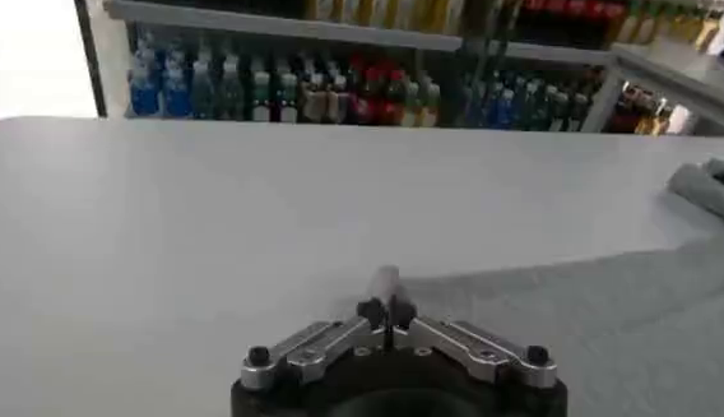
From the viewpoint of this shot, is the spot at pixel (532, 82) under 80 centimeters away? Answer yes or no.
no
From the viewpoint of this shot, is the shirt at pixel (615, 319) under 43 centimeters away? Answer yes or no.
yes
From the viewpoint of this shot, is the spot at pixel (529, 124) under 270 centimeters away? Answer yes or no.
yes
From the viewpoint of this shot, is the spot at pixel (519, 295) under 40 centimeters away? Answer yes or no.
yes
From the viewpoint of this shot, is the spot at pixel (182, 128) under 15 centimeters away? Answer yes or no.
no
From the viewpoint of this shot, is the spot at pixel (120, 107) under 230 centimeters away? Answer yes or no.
yes
